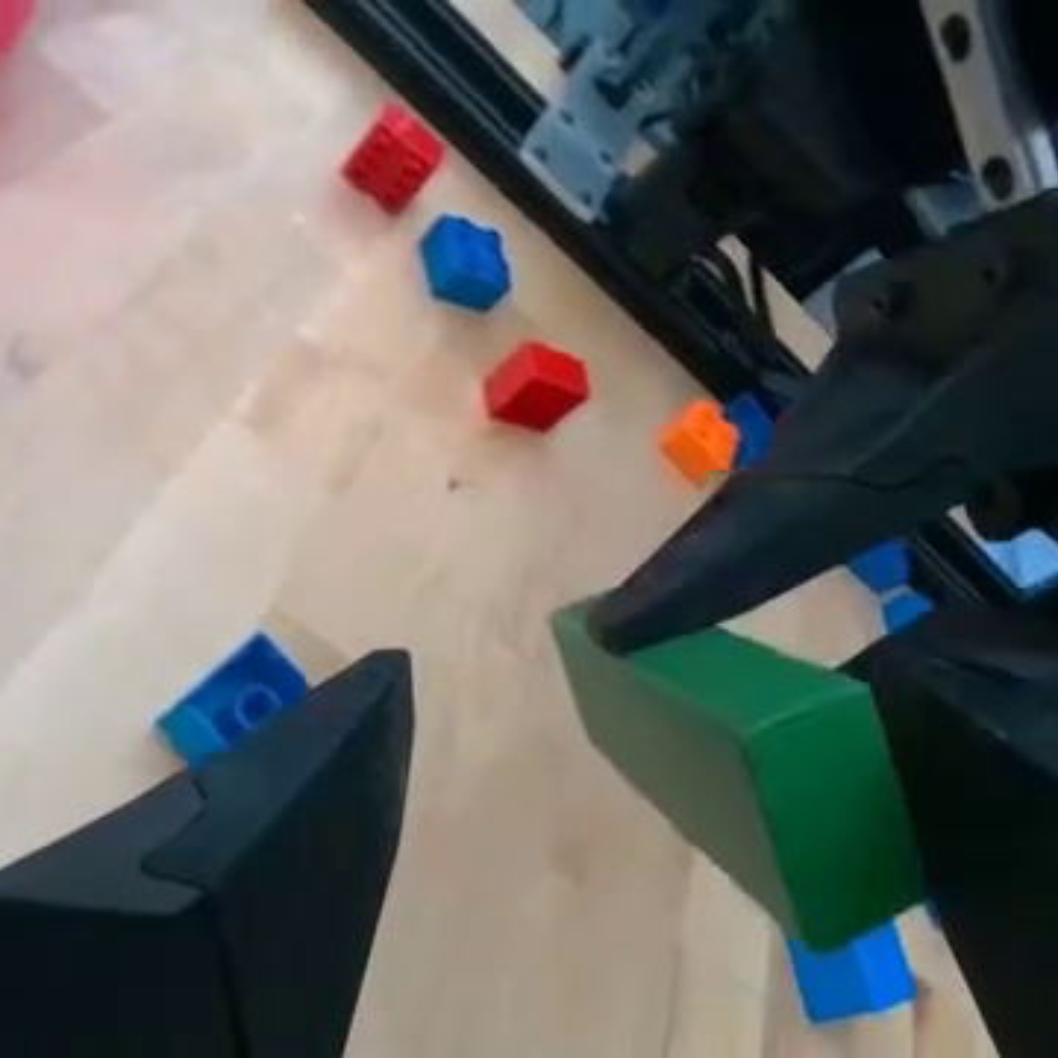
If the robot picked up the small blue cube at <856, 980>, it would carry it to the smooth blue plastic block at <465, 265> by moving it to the left in the frame.
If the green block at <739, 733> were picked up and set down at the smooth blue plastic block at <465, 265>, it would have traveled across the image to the left.
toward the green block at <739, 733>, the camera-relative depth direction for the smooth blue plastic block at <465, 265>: closer
